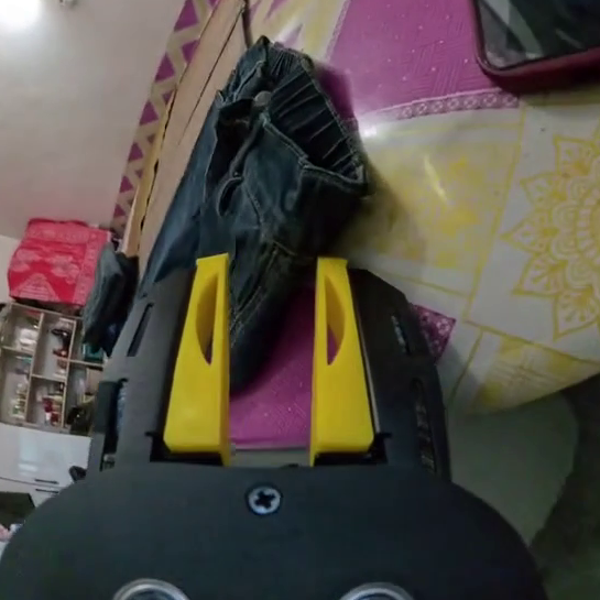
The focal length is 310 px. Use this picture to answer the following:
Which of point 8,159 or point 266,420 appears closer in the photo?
point 266,420

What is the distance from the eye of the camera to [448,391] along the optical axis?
125 mm

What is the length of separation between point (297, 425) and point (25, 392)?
3.885 meters

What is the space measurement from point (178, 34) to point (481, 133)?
94.99 inches

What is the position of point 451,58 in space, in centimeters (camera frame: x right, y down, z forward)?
(9.0, -13.1, 13.0)

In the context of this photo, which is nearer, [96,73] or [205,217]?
[205,217]

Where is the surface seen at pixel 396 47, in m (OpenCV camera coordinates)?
(0.072, -0.171, 0.165)

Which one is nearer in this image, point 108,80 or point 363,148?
point 363,148

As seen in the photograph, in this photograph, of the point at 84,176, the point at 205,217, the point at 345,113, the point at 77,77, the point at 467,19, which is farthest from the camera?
the point at 84,176

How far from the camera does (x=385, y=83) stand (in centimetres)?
17.3

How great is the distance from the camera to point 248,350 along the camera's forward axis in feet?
0.746

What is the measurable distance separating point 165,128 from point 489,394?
6.744ft

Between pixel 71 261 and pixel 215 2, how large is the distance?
305.0cm

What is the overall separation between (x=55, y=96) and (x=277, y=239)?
2.970 m

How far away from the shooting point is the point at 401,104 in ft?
0.531

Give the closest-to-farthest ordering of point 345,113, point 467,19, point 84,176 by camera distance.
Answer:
point 467,19
point 345,113
point 84,176

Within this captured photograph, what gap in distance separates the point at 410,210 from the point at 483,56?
8.8cm

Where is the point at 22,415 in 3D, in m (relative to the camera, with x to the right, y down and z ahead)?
(-2.874, 1.350, 2.364)

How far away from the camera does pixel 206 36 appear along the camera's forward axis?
121.4 centimetres

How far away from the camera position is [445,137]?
0.448ft

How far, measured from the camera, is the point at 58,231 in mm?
2966

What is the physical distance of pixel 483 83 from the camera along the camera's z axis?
0.115m

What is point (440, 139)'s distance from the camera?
0.453ft
